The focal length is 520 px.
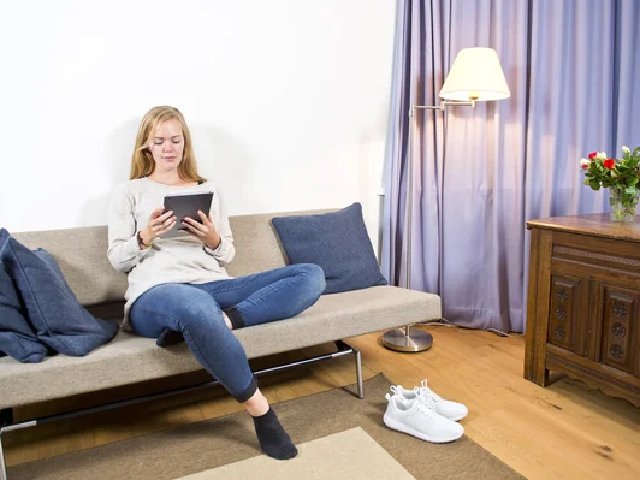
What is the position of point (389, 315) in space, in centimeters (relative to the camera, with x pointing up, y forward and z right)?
(-30, 202, 27)

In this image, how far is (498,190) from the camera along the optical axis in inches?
105

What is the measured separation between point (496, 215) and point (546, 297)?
2.41ft

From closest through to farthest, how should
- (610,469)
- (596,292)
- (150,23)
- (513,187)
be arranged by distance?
(610,469) → (596,292) → (150,23) → (513,187)

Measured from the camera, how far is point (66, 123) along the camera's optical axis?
2145 mm

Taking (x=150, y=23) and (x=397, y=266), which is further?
(x=397, y=266)

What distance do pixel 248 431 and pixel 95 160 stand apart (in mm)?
1301

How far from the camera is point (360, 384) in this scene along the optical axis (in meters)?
1.99

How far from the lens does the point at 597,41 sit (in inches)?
92.2

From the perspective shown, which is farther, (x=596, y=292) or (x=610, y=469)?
(x=596, y=292)

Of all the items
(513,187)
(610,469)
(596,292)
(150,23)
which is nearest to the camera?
(610,469)

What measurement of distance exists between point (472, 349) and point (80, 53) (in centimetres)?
220

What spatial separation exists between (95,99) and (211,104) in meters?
0.49

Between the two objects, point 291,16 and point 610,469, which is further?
point 291,16

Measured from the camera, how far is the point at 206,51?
7.75 feet

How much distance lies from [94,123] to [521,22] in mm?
2056

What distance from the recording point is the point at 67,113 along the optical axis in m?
2.14

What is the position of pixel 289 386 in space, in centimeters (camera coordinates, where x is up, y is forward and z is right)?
(-61, 214, -13)

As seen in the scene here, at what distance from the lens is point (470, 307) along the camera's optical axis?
2832mm

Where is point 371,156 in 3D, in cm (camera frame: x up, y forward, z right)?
(47, 289, 29)

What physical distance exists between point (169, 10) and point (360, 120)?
110 cm

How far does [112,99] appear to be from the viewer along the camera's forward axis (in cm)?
221

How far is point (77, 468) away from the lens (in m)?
1.61
